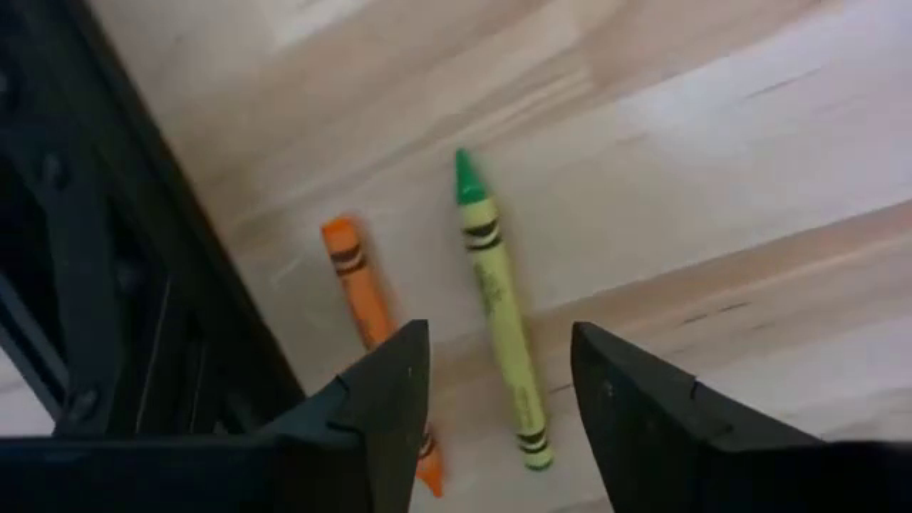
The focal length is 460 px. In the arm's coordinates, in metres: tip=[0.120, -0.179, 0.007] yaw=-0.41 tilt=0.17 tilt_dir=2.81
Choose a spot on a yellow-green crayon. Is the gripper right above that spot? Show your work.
Yellow-green crayon: pixel (496, 307)
Going straight down, the gripper lands at: (507, 316)
Error right in the image ≈ -0.002 m
Error up in the image ≈ 0.002 m
Image right, in the arm's axes = (cos(yaw), sin(yaw)) = (cos(-0.41), sin(-0.41)) = (0.917, -0.399)
Image up, in the arm's axes = (-sin(yaw), cos(yaw)) = (0.399, 0.917)
Move = error right · image right + error up · image up = -0.002 · (0.917, -0.399) + 0.002 · (0.399, 0.917) = (-0.001, 0.003) m
Goal = tip + move = (0.120, -0.179) + (-0.001, 0.003) = (0.119, -0.176) m
Distance to move = √((-0.001)² + 0.003²) = 0.003 m
Lined up (within 0.02 m)? 0.003 < 0.02, so yes
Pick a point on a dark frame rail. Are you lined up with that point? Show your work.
Dark frame rail: pixel (100, 285)
Going straight down, the gripper lands at: (507, 316)
Error right in the image ≈ -0.092 m
Error up in the image ≈ 0.014 m
Image right, in the arm's axes = (cos(yaw), sin(yaw)) = (cos(-0.41), sin(-0.41)) = (0.917, -0.399)
Image up, in the arm's axes = (-sin(yaw), cos(yaw)) = (0.399, 0.917)
Move = error right · image right + error up · image up = -0.092 · (0.917, -0.399) + 0.014 · (0.399, 0.917) = (-0.079, 0.050) m
Goal = tip + move = (0.120, -0.179) + (-0.079, 0.050) = (0.041, -0.129) m
Distance to move = √((-0.079)² + 0.050²) = 0.093 m
Lined up (within 0.02 m)? 0.093 ≥ 0.02, so no
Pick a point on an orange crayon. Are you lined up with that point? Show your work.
Orange crayon: pixel (356, 277)
Going straight down, the gripper lands at: (507, 316)
Error right in the image ≈ -0.041 m
Error up in the image ≈ 0.008 m
Image right, in the arm's axes = (cos(yaw), sin(yaw)) = (cos(-0.41), sin(-0.41)) = (0.917, -0.399)
Image up, in the arm's axes = (-sin(yaw), cos(yaw)) = (0.399, 0.917)
Move = error right · image right + error up · image up = -0.041 · (0.917, -0.399) + 0.008 · (0.399, 0.917) = (-0.034, 0.024) m
Goal = tip + move = (0.120, -0.179) + (-0.034, 0.024) = (0.086, -0.155) m
Distance to move = √((-0.034)² + 0.024²) = 0.042 m
Lined up (within 0.02 m)? 0.042 ≥ 0.02, so no
